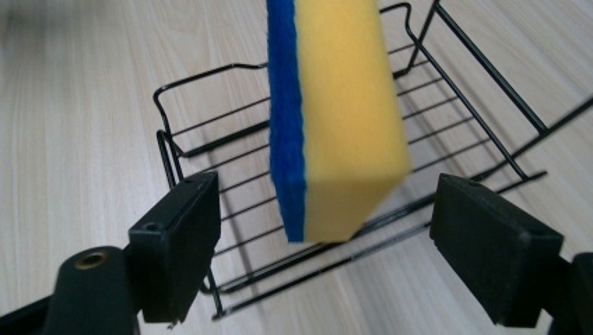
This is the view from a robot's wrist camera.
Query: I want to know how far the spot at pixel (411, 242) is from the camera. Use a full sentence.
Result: From the lens, the spot at pixel (411, 242) is about 20.3 centimeters away.
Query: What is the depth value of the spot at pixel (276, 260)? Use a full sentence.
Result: The camera is separated from the spot at pixel (276, 260) by 20.4 centimeters.
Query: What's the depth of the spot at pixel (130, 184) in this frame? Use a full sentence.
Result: Measured from the camera, the spot at pixel (130, 184) is 23.4 centimeters away.
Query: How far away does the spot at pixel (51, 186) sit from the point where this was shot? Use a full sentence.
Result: The estimated depth of the spot at pixel (51, 186) from the camera is 23.8 centimeters.
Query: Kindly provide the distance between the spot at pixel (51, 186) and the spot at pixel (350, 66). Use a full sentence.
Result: The distance separating the spot at pixel (51, 186) and the spot at pixel (350, 66) is roughly 26.1 centimeters.
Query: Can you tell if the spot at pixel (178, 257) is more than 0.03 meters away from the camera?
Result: Yes.
